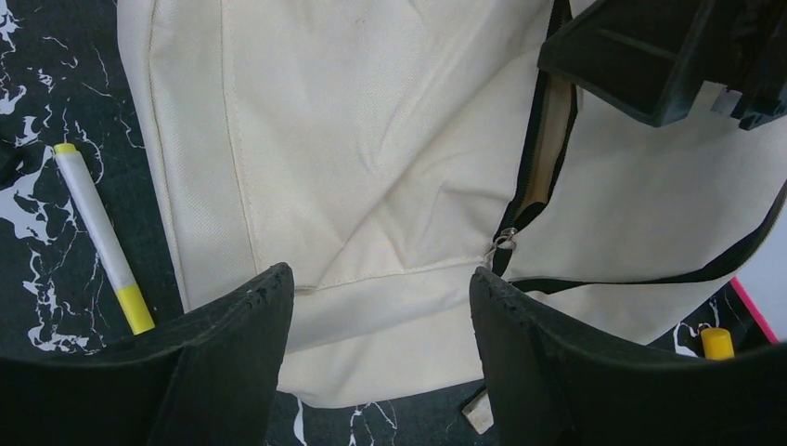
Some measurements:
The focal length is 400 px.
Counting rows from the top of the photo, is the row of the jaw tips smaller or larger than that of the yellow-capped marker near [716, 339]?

smaller

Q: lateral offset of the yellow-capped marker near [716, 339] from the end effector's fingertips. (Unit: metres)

right 0.300 m

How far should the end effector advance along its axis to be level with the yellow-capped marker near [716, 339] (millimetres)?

around 68 mm

